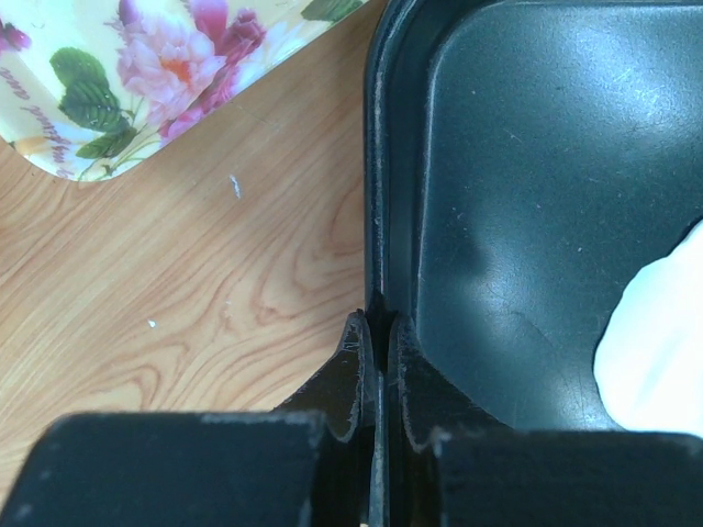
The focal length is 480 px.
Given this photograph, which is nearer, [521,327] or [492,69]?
[492,69]

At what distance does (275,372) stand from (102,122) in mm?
101

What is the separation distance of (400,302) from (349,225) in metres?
0.030

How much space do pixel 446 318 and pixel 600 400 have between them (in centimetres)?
6.6

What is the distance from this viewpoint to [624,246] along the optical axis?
0.142m

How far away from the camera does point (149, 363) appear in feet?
0.612

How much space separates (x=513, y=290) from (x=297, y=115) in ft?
0.287

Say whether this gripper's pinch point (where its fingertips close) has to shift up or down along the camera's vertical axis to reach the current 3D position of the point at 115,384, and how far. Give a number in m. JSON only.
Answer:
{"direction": "down", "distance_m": 0.029}

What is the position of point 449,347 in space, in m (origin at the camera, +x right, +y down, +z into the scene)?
(0.035, 0.030, 0.164)

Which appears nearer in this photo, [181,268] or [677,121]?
[677,121]

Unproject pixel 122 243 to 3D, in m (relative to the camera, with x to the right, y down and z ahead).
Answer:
(-0.077, -0.007, 0.166)

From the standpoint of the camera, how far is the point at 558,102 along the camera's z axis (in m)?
0.129

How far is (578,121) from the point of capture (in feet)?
0.427

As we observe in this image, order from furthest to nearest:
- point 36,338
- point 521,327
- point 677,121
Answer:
point 36,338 > point 521,327 > point 677,121

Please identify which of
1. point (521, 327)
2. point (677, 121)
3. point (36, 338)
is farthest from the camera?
point (36, 338)

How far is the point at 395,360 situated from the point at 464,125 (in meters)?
0.073

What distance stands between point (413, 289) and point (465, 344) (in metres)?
0.028

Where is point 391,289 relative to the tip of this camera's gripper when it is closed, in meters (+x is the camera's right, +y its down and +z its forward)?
(0.003, -0.011, 0.001)

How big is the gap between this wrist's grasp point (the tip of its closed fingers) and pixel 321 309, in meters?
0.027

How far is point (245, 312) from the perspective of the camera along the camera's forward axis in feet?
0.561

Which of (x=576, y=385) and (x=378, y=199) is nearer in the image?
(x=378, y=199)

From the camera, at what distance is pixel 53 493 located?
1.24 inches

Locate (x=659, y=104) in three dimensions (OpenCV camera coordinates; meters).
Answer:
(0.086, -0.044, 0.125)

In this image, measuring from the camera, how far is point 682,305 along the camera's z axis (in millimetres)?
145

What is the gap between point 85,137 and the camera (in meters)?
0.145

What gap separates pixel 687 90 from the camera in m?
0.123

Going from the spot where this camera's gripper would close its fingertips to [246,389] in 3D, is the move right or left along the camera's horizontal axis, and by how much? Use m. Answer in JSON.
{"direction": "left", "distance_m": 0.050}
